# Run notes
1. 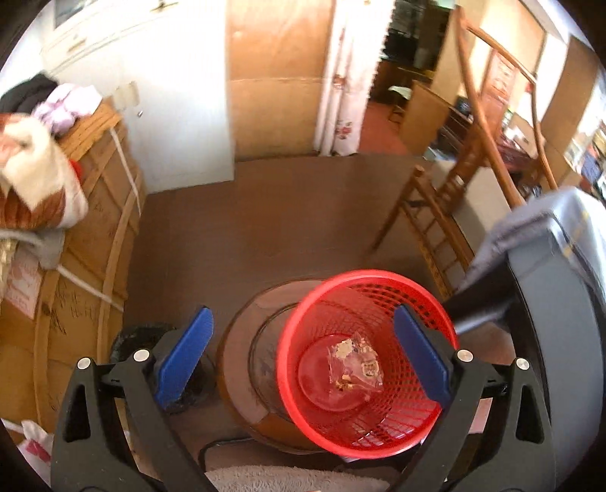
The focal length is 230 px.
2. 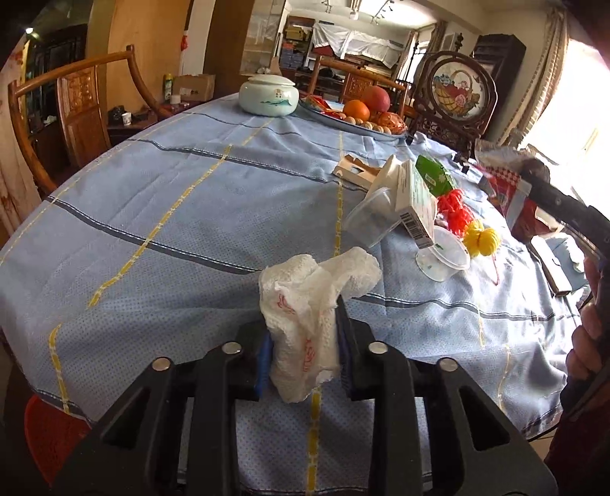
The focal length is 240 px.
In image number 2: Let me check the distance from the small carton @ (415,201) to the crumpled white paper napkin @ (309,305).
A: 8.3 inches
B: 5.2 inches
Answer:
B
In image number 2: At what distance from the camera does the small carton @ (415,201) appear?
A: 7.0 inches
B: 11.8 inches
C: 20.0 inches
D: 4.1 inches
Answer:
A
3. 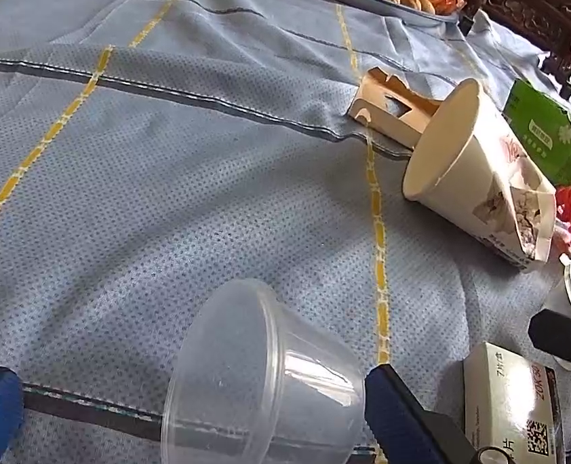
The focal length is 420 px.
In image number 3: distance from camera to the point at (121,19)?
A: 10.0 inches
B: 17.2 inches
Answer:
A
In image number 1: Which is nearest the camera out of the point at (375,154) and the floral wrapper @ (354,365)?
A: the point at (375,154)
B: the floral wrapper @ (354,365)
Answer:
B
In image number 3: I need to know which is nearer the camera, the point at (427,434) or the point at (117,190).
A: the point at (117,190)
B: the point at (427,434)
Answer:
B
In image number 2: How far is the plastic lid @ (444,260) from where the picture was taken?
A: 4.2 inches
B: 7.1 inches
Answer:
B
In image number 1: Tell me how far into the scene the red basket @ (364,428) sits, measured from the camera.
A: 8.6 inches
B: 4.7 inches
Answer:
A
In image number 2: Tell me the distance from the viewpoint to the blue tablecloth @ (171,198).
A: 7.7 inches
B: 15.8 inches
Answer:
A
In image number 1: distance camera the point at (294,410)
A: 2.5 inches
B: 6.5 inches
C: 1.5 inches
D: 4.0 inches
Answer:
B
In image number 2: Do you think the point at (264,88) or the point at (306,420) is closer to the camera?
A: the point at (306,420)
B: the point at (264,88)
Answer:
A
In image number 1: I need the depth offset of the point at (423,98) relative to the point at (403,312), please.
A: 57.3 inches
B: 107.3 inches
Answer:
A
